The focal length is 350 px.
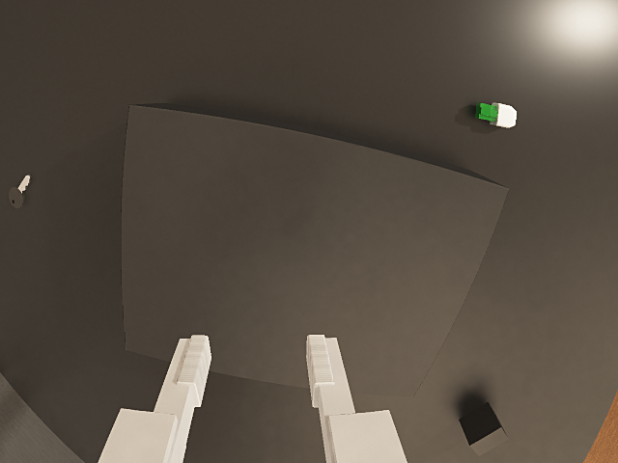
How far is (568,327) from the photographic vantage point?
0.315 metres

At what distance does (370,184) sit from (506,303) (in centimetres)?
21.3

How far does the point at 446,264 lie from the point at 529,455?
0.519 meters

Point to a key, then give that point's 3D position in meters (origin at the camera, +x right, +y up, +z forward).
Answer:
(18, 193), at (-0.262, 0.035, 0.234)

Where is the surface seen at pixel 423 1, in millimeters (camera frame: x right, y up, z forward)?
(84, 164, 200)

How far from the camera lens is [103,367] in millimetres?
310

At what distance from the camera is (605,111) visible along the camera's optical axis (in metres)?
0.228

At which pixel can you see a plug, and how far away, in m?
(496, 114), 0.220 m

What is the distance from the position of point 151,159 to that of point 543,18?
314 mm

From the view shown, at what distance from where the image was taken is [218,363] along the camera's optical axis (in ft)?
0.767

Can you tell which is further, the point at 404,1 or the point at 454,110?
the point at 454,110

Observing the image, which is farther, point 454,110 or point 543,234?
point 543,234

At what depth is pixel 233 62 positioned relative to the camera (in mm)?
213

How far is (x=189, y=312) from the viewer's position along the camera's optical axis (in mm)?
217

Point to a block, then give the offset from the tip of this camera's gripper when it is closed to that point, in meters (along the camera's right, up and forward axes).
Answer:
(483,429), offset (0.231, -0.176, 0.168)

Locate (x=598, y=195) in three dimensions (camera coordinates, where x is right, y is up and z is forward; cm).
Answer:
(28.7, 3.5, 25.8)

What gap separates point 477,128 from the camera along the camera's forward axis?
235mm

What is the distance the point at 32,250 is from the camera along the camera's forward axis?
0.258 metres

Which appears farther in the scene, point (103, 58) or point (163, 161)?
point (103, 58)

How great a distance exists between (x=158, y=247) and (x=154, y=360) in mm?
172
